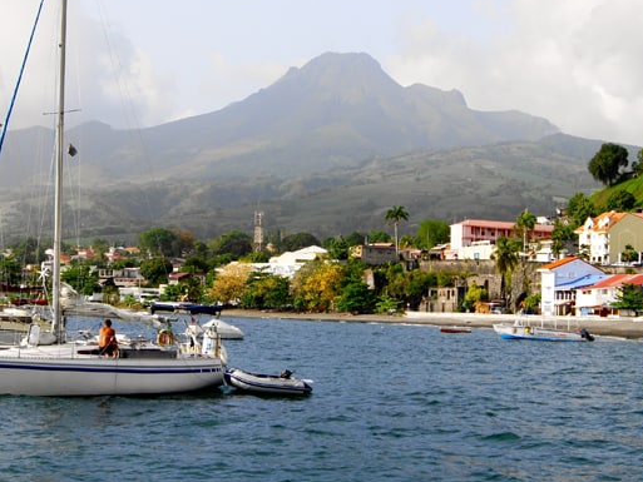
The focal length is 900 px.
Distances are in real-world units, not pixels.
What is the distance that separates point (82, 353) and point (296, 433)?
8.67m

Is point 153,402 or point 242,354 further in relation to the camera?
point 242,354

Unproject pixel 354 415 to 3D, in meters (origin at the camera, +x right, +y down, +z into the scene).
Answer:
(1.05, 5.60, 29.06)

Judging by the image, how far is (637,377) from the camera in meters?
44.0

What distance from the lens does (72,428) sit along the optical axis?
24564 millimetres

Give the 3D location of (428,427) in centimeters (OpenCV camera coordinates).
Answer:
(317, 557, 2695)

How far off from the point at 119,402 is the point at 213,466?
9.88 m

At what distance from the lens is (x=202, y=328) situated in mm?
35293

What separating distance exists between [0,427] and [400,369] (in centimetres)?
2550

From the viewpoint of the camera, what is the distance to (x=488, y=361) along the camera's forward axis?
53952 millimetres

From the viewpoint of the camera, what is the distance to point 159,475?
764 inches

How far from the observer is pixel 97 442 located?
2276 cm

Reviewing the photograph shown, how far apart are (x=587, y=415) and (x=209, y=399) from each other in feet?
42.1

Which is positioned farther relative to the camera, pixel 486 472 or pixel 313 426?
pixel 313 426

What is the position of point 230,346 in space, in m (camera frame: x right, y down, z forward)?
(-6.65, 7.67, 65.83)

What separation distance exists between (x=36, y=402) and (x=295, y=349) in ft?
114

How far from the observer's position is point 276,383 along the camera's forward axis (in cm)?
3257

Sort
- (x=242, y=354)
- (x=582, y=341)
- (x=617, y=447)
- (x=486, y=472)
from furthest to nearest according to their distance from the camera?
(x=582, y=341) > (x=242, y=354) > (x=617, y=447) > (x=486, y=472)

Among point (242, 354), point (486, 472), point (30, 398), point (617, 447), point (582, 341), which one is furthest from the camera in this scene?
point (582, 341)

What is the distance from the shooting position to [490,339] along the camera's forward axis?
79286 mm

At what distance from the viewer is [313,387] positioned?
120 ft

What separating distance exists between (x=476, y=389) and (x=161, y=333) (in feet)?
44.5

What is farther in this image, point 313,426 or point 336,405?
point 336,405
